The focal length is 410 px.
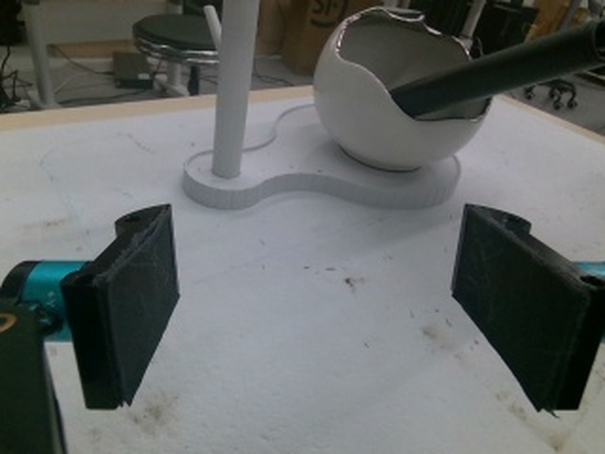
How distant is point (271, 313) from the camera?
0.213 m

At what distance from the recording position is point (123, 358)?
0.239 feet

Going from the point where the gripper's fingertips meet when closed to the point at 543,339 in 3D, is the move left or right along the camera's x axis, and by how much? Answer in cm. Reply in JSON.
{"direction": "right", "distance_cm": 4.1}

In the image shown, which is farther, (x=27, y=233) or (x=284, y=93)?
(x=284, y=93)

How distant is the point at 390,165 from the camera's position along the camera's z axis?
32.3cm

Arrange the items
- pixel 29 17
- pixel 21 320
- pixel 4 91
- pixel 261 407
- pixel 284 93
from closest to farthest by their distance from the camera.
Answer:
1. pixel 21 320
2. pixel 261 407
3. pixel 284 93
4. pixel 29 17
5. pixel 4 91

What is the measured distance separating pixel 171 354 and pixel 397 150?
210mm

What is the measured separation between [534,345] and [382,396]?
0.397 ft

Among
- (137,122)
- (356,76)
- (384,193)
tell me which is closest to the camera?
(356,76)

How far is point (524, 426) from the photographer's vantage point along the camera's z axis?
0.190 meters

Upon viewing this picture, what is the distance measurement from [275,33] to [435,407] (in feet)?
9.203

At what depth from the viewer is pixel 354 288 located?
9.44 inches

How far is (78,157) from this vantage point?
0.290 meters

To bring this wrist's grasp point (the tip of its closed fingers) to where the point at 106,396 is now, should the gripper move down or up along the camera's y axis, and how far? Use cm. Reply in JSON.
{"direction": "down", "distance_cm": 2.3}

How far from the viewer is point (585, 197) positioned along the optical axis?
40.0 centimetres

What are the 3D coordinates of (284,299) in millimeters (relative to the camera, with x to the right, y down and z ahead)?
(-10, 39, 222)

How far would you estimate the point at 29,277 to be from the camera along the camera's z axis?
0.244ft

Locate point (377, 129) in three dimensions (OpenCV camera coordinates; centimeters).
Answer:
(5.2, -6.9, 29.3)

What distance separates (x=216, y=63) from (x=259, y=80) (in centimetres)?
137.5

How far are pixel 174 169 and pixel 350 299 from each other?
165 millimetres

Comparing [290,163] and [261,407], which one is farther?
[290,163]

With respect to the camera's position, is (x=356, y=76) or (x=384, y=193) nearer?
(x=356, y=76)

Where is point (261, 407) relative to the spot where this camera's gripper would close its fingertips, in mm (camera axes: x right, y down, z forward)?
(-20, 68, 58)

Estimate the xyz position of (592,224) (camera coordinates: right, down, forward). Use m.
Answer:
(0.247, -0.002, 0.361)

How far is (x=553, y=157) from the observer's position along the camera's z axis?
470 mm

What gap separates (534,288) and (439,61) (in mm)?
324

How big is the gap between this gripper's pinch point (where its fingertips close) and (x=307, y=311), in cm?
11.1
